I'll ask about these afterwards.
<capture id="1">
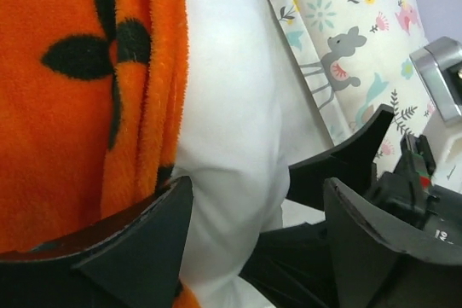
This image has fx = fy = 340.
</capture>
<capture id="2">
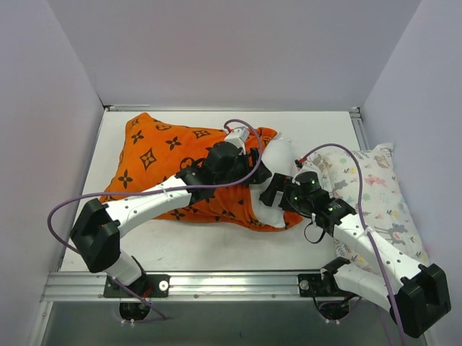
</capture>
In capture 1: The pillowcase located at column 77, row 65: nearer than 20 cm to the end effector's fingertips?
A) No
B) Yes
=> B
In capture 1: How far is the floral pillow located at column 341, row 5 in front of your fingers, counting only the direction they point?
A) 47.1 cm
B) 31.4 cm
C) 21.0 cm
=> B
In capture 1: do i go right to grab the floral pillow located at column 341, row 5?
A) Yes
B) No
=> A
